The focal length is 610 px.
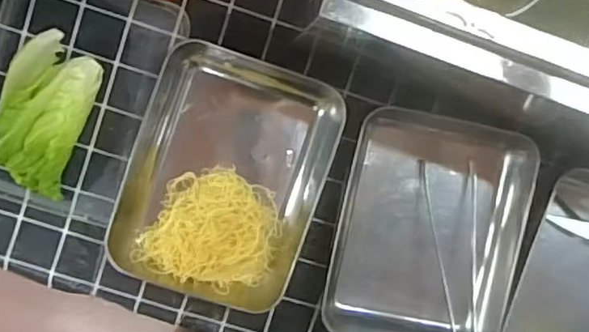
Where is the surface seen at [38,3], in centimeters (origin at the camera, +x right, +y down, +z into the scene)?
(-27.2, -17.3, 63.2)

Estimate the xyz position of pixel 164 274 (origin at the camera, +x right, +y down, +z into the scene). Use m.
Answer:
(-0.141, 0.118, 0.659)

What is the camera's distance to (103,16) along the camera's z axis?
2.093 ft

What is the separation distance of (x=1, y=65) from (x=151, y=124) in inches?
6.97

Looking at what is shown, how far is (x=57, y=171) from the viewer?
0.632m

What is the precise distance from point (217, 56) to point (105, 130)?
0.482 ft

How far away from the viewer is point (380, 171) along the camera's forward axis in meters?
0.688

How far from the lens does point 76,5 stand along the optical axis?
636mm

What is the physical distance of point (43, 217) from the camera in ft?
2.166

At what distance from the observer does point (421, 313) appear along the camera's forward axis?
68.7 centimetres

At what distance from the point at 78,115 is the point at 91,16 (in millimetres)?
110

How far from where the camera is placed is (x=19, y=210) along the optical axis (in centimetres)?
66.4

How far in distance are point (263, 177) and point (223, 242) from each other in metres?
0.093

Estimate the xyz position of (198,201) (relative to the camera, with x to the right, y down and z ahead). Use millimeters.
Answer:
(-103, 38, 651)

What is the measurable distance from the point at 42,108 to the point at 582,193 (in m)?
0.611

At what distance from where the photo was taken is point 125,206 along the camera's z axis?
634 millimetres

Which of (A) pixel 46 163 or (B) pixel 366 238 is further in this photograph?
(B) pixel 366 238

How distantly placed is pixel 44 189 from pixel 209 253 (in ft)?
0.613

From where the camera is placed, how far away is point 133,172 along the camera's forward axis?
0.627 meters
